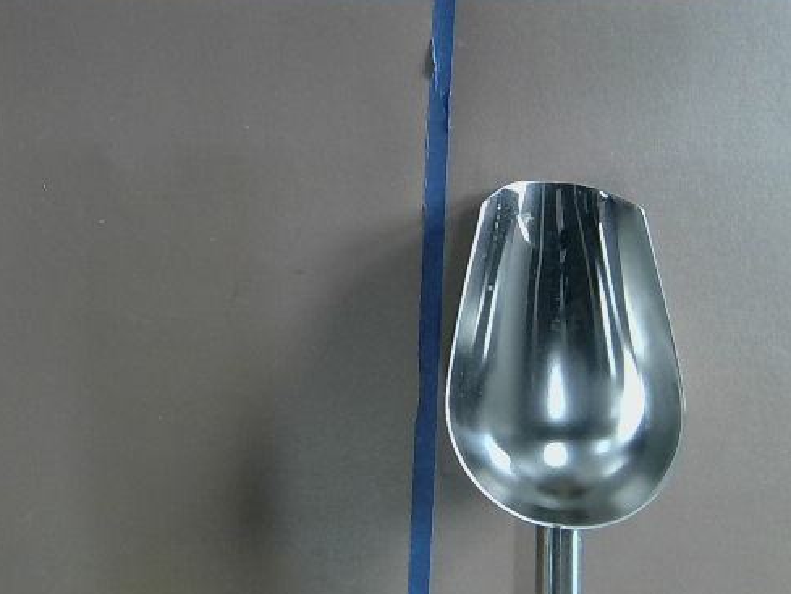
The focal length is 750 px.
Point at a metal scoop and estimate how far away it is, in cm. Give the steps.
Pixel: (563, 368)
Edges: (447, 419), (681, 419)
Apparent size = 681 − 447 = 234 px
Physical size ≈ 9.7 cm
Distance from the camera = focal length × physical size / apparent size = 750 × 9.7 / 234 = 31.1 cm
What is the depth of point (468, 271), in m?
0.33
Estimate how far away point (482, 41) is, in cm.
34.4
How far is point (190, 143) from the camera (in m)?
0.35
